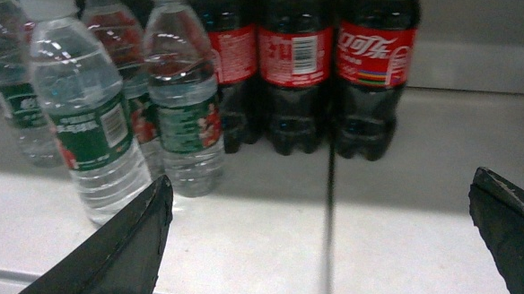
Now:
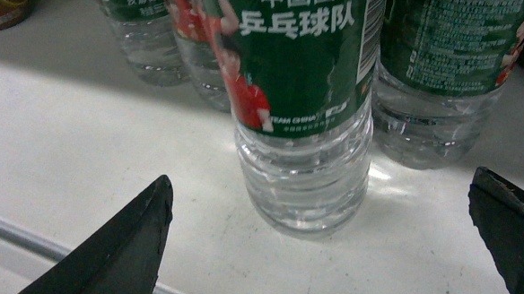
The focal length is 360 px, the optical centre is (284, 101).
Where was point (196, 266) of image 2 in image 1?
[54, 259]
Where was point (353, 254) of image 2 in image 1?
hidden
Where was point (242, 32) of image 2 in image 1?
[59, 132]
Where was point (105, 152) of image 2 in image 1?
[1, 210]
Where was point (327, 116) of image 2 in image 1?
[100, 161]
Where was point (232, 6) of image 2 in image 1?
[54, 124]
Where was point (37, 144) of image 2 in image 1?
out of view
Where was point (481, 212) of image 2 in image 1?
on the gripper
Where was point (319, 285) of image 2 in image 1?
hidden
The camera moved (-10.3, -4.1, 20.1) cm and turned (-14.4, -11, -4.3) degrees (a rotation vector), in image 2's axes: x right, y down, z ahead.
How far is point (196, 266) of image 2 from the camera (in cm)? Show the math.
In image 1: (54, 259)
Lens distortion: small
Corrected for the turn = (54, 259) rotated by (14.4, 11, 4.3) degrees = (147, 138)
Parallax in y = 138 - 266 = -128 px
Pixels from centre = 138 - 101 = 37 px
Depth = (focal length × move down - pixels from centre × move ahead) / parallax = (360 × (-4.1) - 37 × 20.1) / (-128) = (-1476 - 743.7) / (-128) = -2219.7 / (-128) = 17.3 cm
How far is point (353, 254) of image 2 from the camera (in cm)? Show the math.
In image 1: hidden, so can't triangulate
Depth by eye ≈ 17.7 cm
